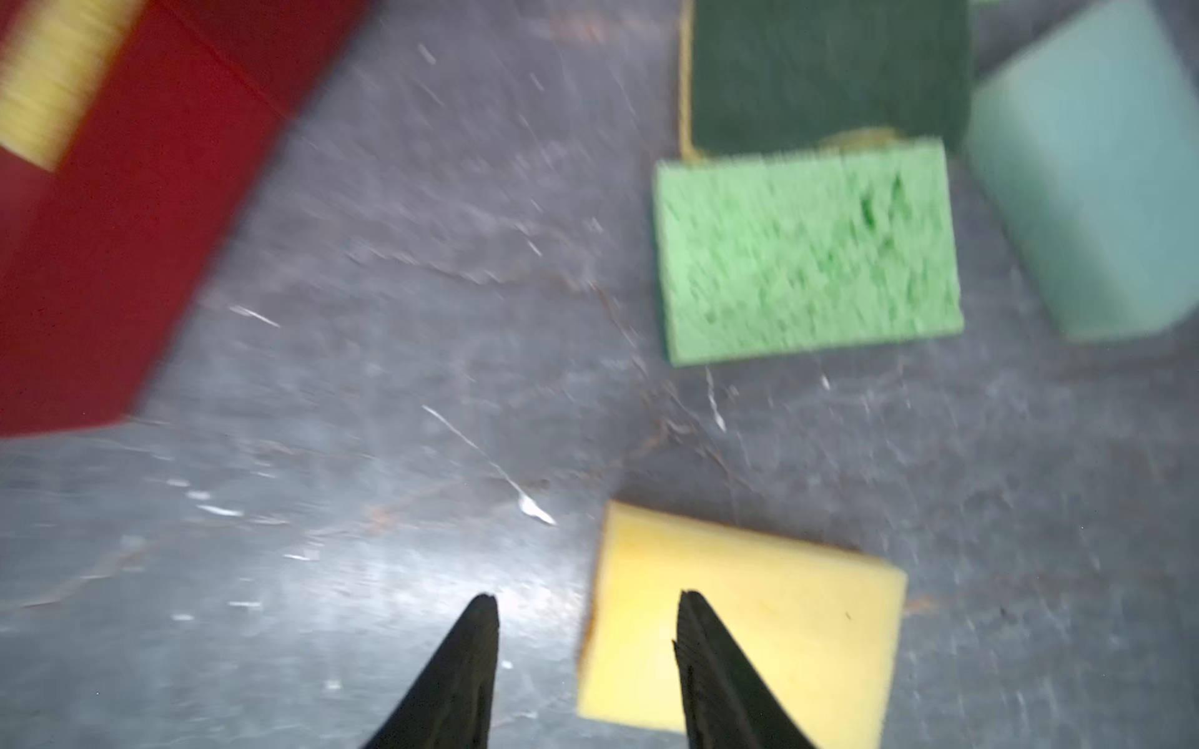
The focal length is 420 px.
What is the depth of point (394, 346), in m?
0.174
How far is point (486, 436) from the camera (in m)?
0.174
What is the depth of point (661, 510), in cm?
17.7
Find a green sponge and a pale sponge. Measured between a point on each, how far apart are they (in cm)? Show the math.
Green sponge: at (805, 245), depth ≈ 16.2 cm
Pale sponge: at (805, 602), depth ≈ 15.5 cm
Gap across the image ≈ 12.5 cm
Depth gap = 16.2 - 15.5 = 0.7 cm
Straight-line distance = sqrt(gap across the image^2 + depth gap^2) = sqrt(12.5^2 + 0.7^2) = 12.5 cm
